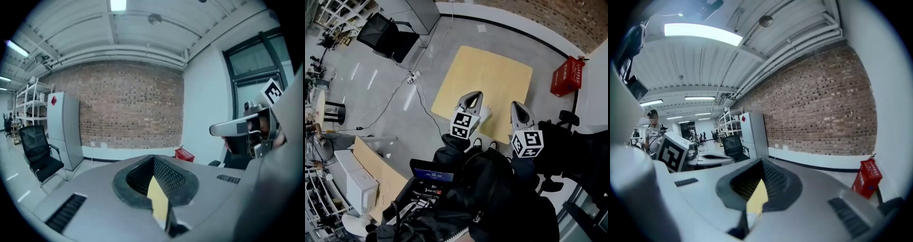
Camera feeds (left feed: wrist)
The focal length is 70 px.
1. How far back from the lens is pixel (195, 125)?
145.4 centimetres
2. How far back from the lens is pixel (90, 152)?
129.7 centimetres
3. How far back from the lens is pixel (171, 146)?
180.7 centimetres
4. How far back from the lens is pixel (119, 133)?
146.3 centimetres
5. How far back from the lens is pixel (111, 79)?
132.8 centimetres
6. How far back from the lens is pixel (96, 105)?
129.6 centimetres
